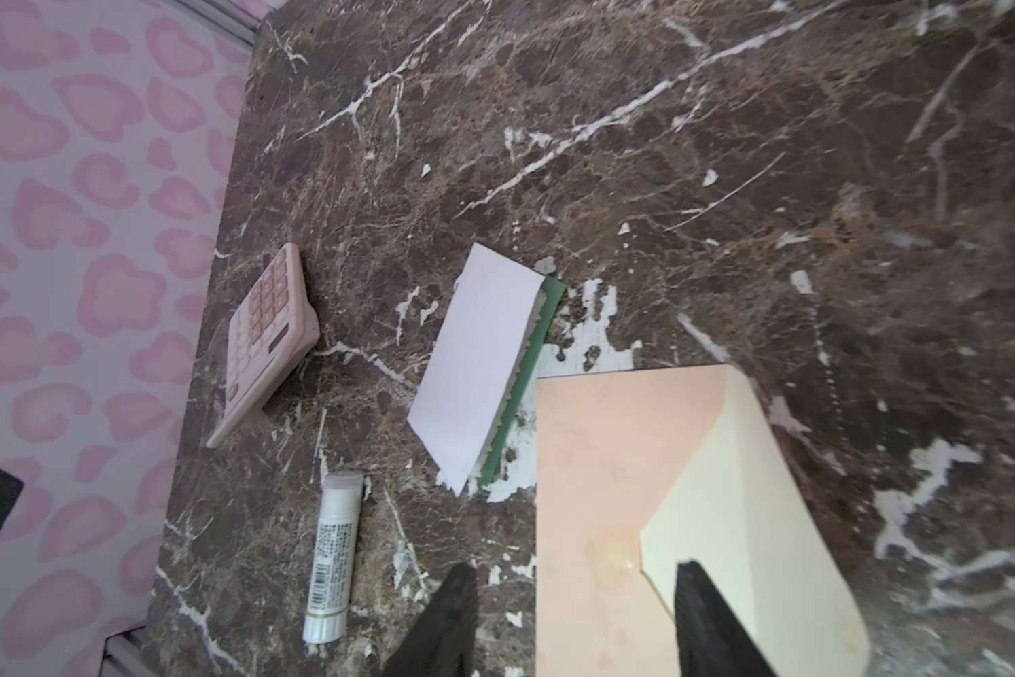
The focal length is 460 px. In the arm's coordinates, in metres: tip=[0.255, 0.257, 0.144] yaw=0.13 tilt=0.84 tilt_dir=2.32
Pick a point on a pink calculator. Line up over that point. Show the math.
Pink calculator: pixel (274, 321)
Going straight down, the gripper lands at: (730, 457)
Error right in the picture: about -0.374 m
Error up in the picture: about 0.082 m
Picture right, in the arm's axes = (cos(yaw), sin(yaw)) = (cos(0.13), sin(0.13)) = (0.992, 0.130)
Picture up, in the arm's axes = (-sin(yaw), cos(yaw)) = (-0.130, 0.992)
Move = error right * picture right + error up * picture up = -0.374 * (0.992, 0.130) + 0.082 * (-0.130, 0.992) = (-0.382, 0.033) m
New position = tip + move = (0.255, 0.257) + (-0.382, 0.033) = (-0.127, 0.290) m
Length of the move = sqrt((-0.382)^2 + 0.033^2) = 0.383 m
Lined up before moving (within 0.02 m)? 0.383 >= 0.02, so no
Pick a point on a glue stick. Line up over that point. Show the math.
Glue stick: pixel (342, 485)
Going straight down, the gripper lands at: (730, 457)
Error right in the picture: about -0.258 m
Error up in the picture: about -0.033 m
Picture right, in the arm's axes = (cos(yaw), sin(yaw)) = (cos(0.13), sin(0.13)) = (0.992, 0.130)
Picture up, in the arm's axes = (-sin(yaw), cos(yaw)) = (-0.130, 0.992)
Move = error right * picture right + error up * picture up = -0.258 * (0.992, 0.130) + (-0.033) * (-0.130, 0.992) = (-0.252, -0.066) m
New position = tip + move = (0.255, 0.257) + (-0.252, -0.066) = (0.003, 0.191) m
Length of the move = sqrt((-0.252)^2 + (-0.066)^2) = 0.260 m
Lined up before moving (within 0.02 m)? 0.260 >= 0.02, so no
